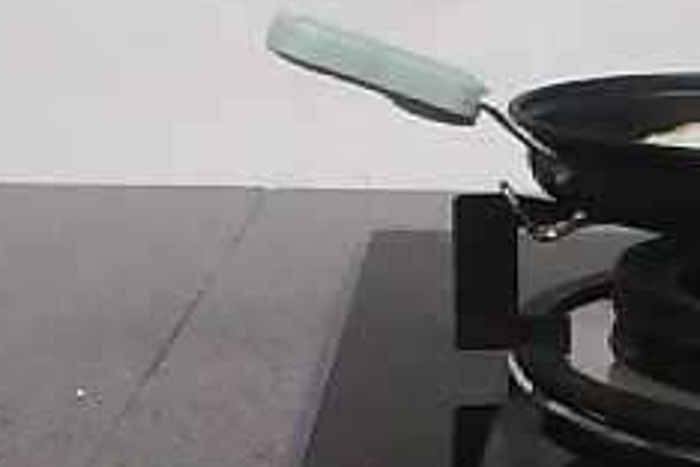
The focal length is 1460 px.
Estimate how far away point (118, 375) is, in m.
0.481
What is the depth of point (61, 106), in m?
0.729
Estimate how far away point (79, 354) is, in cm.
50.0
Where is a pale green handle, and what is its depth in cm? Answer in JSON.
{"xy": [429, 88], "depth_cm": 41.0}
